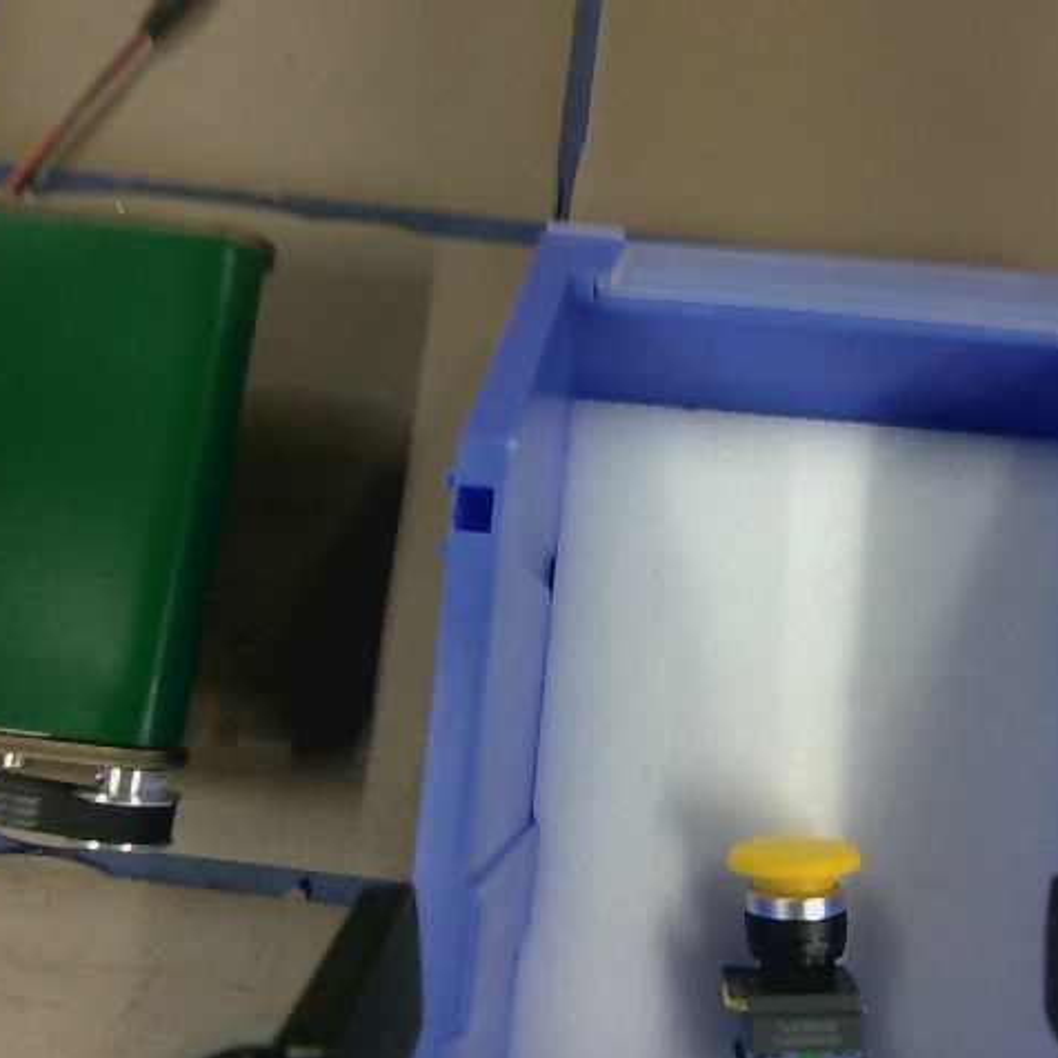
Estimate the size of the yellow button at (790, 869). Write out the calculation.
Real size ≈ 3.7 cm
Opposite edges: (730, 869), (859, 869)
Apparent size = 859 − 730 = 129 px
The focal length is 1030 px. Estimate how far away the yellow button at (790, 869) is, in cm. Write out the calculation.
Distance = focal length × real size / apparent size = 1030 × 3.7 / 129 = 29.5 cm
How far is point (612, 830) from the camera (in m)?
0.322
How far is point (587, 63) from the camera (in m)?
0.397
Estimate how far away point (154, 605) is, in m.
0.293
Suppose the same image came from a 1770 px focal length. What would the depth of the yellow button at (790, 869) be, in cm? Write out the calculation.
Distance = focal length × real size / apparent size = 1770 × 3.7 / 129 = 50.8 cm
